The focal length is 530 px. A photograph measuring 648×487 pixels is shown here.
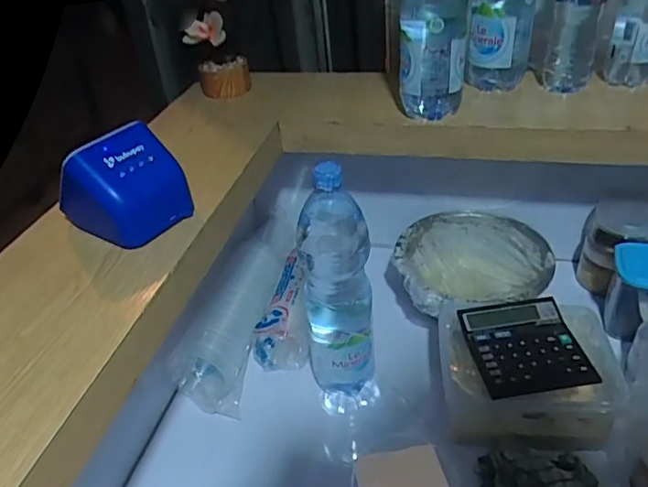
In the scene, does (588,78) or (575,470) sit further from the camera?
(588,78)

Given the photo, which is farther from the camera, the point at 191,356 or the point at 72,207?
the point at 191,356

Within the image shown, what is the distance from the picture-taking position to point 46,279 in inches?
20.40

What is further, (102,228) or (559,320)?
(559,320)

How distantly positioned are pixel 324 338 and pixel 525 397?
24.2 cm

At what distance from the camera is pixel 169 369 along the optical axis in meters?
0.710

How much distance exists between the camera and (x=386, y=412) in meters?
0.711

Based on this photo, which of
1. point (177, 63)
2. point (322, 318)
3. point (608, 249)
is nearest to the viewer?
point (322, 318)

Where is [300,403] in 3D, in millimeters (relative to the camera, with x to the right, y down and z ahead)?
(-32, 220, 732)

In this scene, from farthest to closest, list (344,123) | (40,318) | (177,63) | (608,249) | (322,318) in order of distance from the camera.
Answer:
(177,63) > (608,249) > (344,123) > (322,318) > (40,318)

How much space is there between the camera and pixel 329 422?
716 mm

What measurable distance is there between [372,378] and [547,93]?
1.547 feet

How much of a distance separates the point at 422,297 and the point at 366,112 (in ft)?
0.881

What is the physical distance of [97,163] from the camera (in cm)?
51.4

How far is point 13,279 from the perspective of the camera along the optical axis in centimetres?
52.1

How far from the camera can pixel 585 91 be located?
0.755m

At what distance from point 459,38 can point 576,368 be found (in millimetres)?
412

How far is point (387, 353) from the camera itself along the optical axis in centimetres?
89.1

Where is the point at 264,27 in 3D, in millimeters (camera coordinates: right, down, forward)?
(-97, -348, 857)

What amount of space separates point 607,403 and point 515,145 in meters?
0.330

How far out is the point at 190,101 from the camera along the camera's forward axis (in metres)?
0.845

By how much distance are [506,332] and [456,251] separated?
212mm

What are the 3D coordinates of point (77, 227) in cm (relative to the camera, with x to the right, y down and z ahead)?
(-26.9, -1.7, 57.7)
